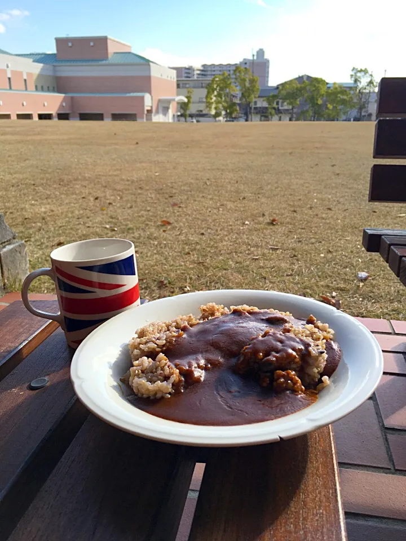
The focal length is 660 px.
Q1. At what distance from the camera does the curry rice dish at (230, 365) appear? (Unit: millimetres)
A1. 511 mm.

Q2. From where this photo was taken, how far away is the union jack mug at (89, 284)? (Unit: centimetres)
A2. 59.0 cm.

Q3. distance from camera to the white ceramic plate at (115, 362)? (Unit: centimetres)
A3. 54.2 cm.

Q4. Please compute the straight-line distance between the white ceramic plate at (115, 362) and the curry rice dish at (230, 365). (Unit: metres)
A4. 0.097 m.

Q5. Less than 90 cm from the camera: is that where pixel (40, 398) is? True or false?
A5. True.

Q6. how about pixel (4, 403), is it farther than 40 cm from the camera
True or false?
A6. True.

